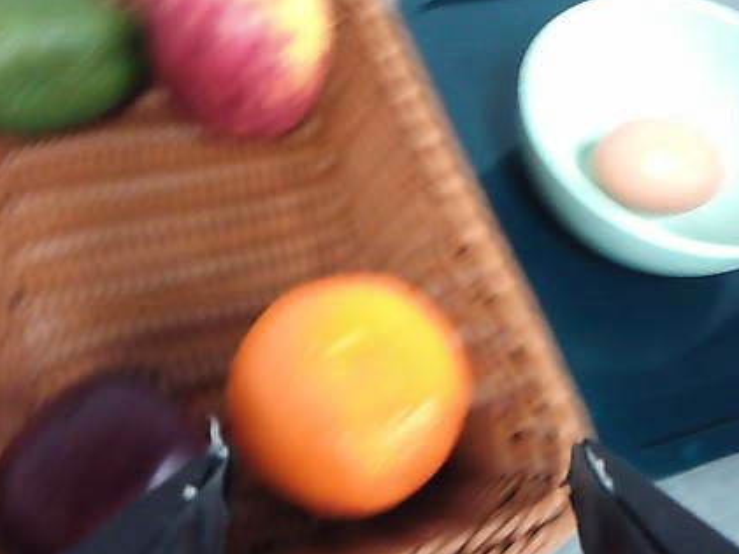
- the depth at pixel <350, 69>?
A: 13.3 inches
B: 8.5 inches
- A
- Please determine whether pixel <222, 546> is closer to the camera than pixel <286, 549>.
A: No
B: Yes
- B
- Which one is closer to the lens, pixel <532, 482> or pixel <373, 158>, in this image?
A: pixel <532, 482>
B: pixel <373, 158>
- A
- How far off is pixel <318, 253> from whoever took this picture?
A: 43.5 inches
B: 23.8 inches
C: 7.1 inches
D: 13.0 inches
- D
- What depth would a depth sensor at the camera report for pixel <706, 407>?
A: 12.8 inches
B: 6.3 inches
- A
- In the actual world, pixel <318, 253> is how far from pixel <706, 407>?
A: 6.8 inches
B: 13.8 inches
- A
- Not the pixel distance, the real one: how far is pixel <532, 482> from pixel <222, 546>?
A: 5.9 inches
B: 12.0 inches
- A
